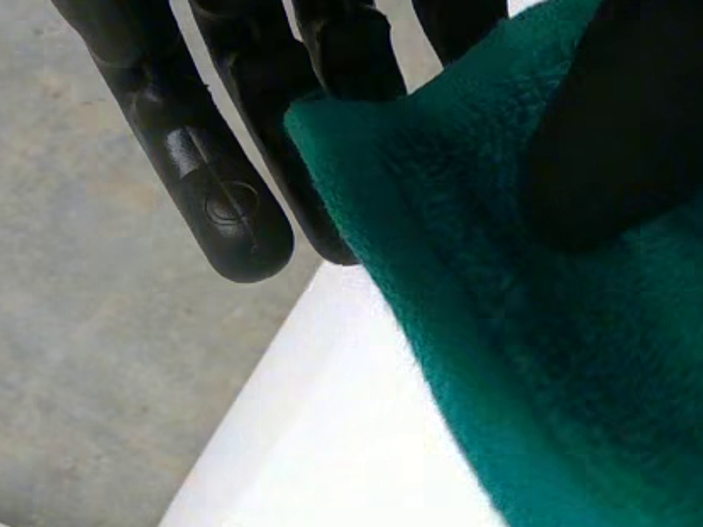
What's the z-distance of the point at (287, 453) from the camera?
37.3 cm
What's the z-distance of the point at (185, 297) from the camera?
52.6 cm
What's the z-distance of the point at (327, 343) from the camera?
41.5 cm
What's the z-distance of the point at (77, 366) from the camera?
51.9 cm
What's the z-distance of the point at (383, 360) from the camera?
32.7 cm
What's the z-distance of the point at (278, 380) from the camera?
46.3 cm
